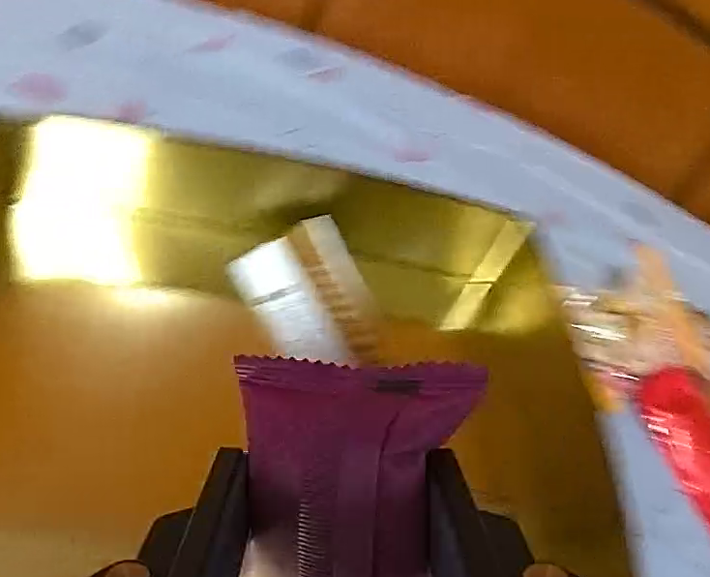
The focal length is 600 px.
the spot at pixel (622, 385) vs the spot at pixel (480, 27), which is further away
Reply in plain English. Ranking the spot at pixel (622, 385) and the spot at pixel (480, 27) by depth, the farther comes out as the spot at pixel (480, 27).
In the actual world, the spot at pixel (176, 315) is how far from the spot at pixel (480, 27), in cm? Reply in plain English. The spot at pixel (480, 27) lies at a distance from the spot at pixel (176, 315) of about 36cm.
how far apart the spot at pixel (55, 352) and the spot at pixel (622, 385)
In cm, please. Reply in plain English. The vector from the spot at pixel (55, 352) to the spot at pixel (622, 385) has a length of 28cm.
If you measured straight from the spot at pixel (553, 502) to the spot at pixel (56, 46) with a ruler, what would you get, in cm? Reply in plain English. distance from the spot at pixel (553, 502) to the spot at pixel (56, 46) is roughly 40cm
